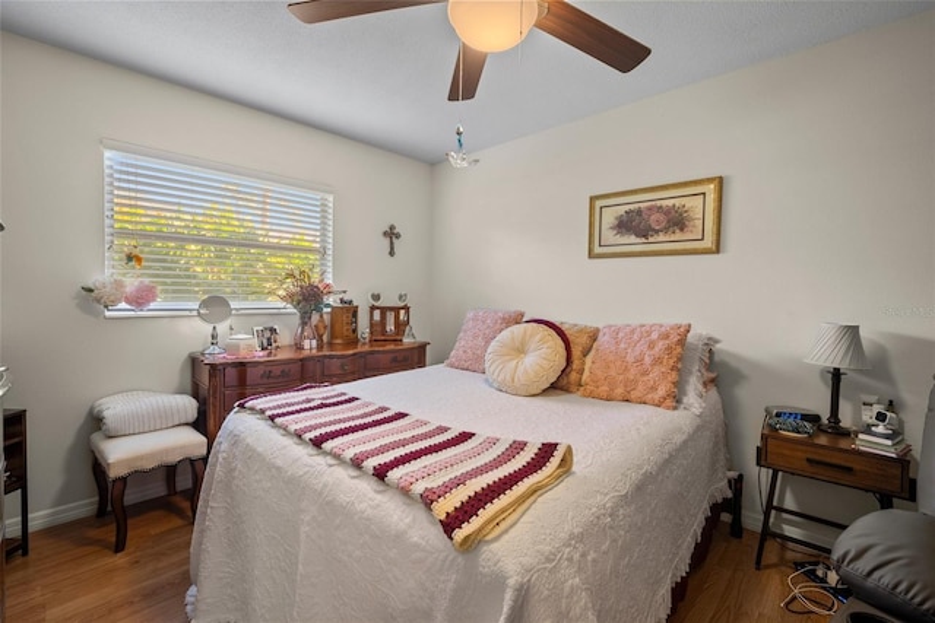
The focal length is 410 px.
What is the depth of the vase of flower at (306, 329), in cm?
290.4
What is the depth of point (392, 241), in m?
3.664
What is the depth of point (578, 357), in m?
2.328
